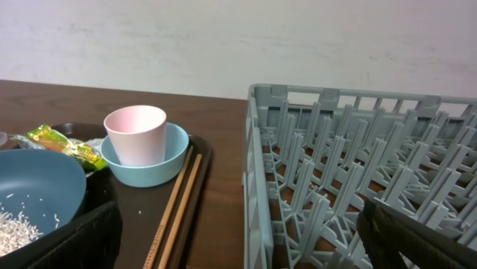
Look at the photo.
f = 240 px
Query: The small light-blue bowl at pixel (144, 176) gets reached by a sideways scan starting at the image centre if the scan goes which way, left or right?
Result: left
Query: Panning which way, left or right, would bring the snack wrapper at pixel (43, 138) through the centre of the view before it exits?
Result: left
